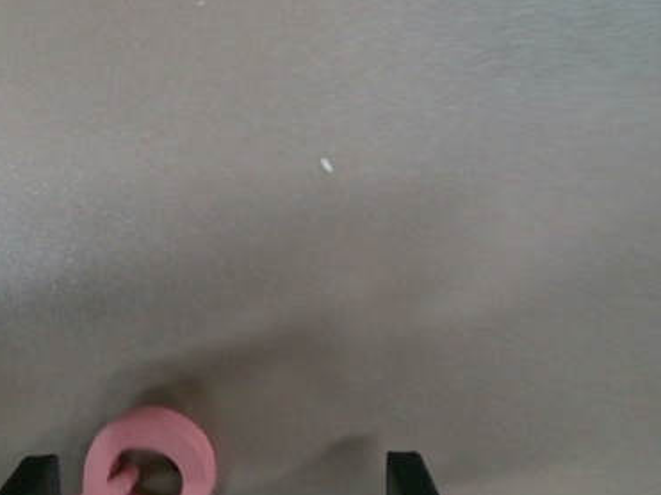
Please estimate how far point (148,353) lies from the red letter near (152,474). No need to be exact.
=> 3 centimetres
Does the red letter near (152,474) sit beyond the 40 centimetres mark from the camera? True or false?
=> false
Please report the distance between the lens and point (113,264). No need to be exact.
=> 17 centimetres
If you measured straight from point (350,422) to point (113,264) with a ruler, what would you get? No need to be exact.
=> 7 centimetres
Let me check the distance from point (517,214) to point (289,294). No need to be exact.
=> 6 centimetres
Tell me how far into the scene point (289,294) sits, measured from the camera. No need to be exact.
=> 17 centimetres
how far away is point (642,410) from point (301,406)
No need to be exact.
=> 8 centimetres
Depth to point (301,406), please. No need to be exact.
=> 17 centimetres
